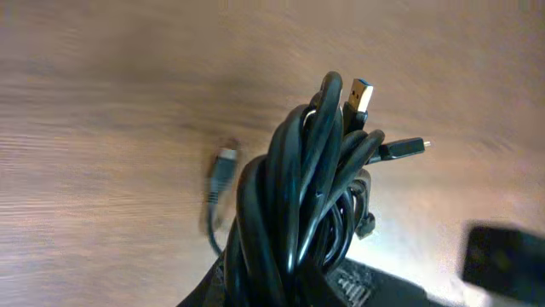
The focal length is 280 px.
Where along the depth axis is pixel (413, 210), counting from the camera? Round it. Close to 0.37 metres.
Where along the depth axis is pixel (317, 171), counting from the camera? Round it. Close to 0.09 metres.
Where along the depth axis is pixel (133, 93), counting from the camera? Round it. Close to 0.22 metres.
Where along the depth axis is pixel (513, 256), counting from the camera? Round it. Close to 0.17 metres.
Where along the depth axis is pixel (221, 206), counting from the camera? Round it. Close to 0.26 metres.
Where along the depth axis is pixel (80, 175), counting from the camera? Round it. Close to 0.21 metres.
